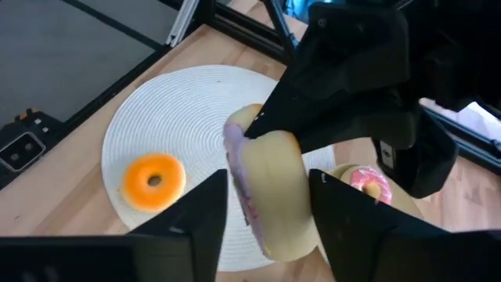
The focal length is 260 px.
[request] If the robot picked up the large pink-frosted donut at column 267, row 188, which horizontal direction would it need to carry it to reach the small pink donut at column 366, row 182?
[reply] right
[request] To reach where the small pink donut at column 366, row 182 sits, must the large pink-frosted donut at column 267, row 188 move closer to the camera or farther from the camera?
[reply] farther
